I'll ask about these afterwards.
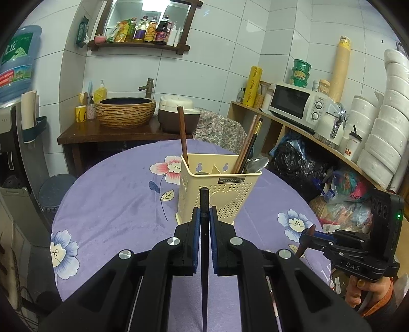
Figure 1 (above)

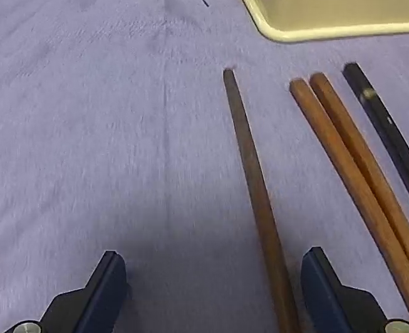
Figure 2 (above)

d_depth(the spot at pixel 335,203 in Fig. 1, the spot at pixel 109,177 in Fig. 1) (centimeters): 15
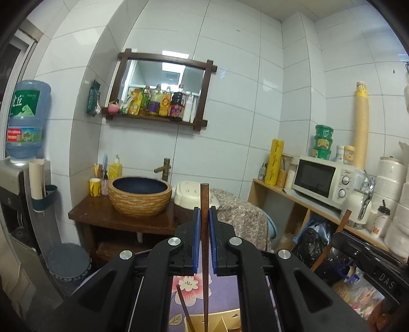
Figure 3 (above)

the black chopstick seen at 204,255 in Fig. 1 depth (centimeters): 11
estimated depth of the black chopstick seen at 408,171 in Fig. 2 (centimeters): 14
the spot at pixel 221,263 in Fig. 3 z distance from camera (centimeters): 6
